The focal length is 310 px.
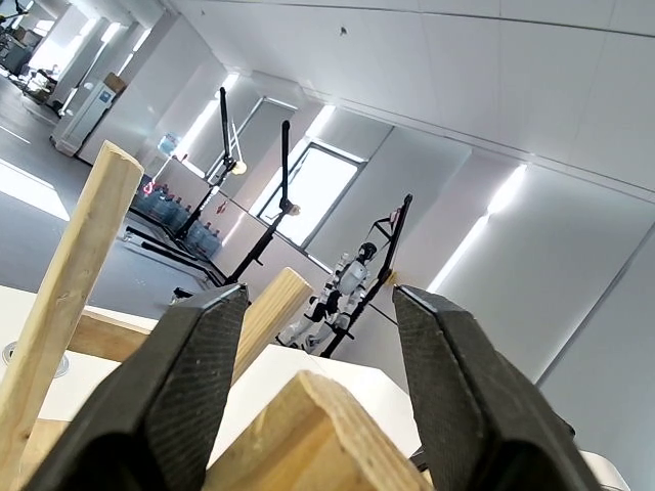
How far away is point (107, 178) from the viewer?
127 millimetres

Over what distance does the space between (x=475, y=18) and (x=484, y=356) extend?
245.0 cm

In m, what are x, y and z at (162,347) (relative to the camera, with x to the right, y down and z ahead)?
(-0.032, 0.016, 0.061)

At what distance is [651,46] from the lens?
1.357m

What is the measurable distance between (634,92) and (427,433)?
7.766 ft

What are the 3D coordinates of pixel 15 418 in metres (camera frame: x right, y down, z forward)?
(-0.139, 0.067, 0.136)

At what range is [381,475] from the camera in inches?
2.16

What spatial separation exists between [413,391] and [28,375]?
15.9 cm

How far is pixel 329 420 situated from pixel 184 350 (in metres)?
0.032

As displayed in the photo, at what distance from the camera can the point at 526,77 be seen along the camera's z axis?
6.254 ft

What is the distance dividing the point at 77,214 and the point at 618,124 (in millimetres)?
2552

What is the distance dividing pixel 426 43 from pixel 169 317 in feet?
9.020

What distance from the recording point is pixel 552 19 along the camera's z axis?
1556 mm

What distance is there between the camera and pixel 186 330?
0.066m

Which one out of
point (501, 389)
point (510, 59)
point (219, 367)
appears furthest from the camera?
point (510, 59)

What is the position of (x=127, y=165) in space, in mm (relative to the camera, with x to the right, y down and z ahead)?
(-83, -43, 130)

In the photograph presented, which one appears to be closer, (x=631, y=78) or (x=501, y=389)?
(x=501, y=389)

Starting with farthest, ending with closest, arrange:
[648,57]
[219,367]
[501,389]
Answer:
[648,57], [219,367], [501,389]

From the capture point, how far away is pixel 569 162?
222.0 centimetres

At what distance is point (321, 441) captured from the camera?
6.1cm

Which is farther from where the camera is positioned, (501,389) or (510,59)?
(510,59)

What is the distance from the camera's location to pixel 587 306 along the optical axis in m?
2.147

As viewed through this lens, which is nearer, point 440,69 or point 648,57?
point 648,57
